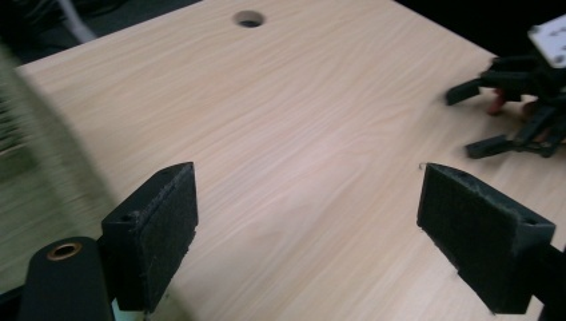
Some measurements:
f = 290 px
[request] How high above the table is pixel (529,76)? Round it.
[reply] Measured up from the table, pixel (529,76) is at 3 in.
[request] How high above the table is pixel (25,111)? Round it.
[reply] Measured up from the table, pixel (25,111) is at 5 in.
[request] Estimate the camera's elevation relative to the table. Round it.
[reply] The camera is 10 in above the table.
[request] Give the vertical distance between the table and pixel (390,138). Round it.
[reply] Pixel (390,138) is 0 in above the table.
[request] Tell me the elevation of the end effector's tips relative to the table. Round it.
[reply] The tool tip's height over the table is 6 in.
